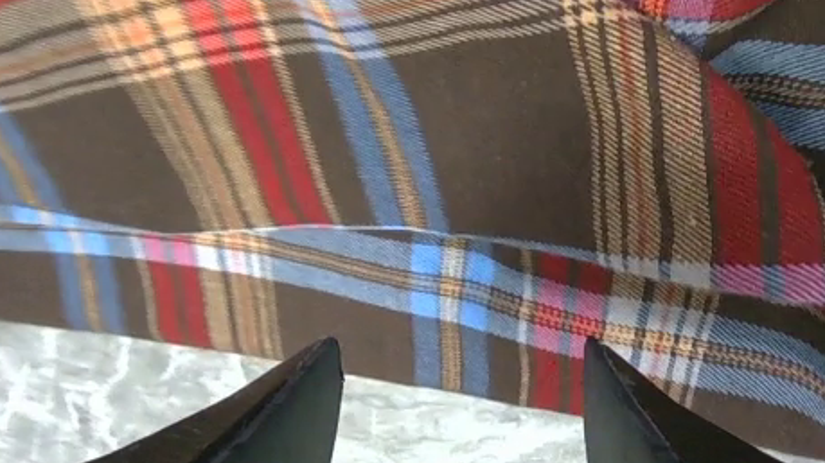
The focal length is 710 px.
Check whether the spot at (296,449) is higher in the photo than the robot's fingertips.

no

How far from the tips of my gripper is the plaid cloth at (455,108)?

roughly 53 mm

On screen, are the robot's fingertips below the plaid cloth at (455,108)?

yes

